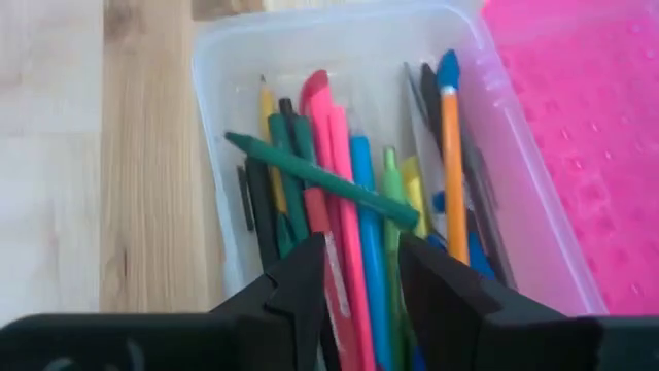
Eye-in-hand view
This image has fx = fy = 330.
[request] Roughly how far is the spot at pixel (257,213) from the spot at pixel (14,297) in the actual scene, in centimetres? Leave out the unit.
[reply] 10.2
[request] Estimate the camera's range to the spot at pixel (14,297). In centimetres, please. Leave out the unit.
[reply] 13.3
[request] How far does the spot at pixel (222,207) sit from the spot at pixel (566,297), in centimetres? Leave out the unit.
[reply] 15.2
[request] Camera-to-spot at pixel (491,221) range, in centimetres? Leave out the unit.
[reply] 15.0
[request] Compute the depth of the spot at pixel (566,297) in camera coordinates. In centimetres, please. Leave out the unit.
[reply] 13.6
